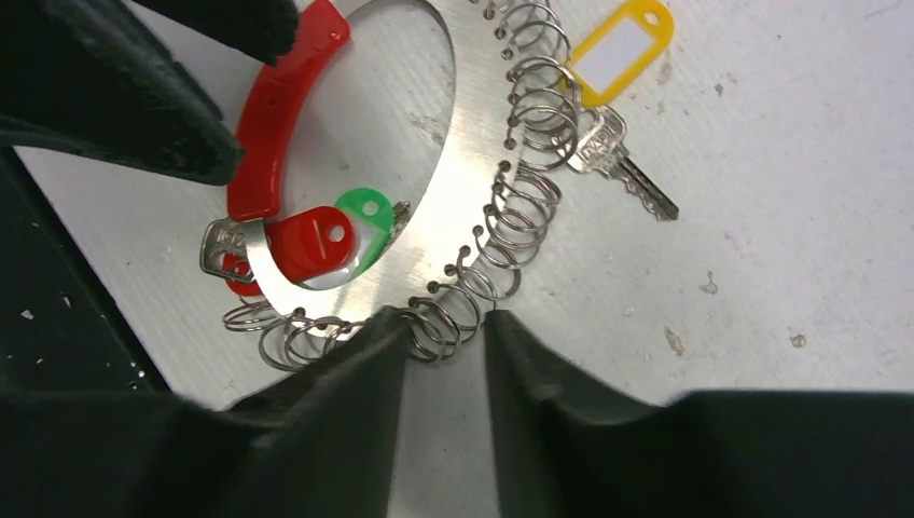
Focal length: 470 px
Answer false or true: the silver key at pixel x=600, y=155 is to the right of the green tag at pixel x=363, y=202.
True.
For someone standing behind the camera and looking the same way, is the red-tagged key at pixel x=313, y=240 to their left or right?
Left.
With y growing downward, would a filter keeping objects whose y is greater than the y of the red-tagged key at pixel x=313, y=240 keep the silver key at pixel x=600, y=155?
No.
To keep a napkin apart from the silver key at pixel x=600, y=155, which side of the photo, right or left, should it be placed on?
Left.
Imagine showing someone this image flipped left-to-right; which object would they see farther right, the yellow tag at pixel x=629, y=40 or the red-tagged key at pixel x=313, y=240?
The red-tagged key.
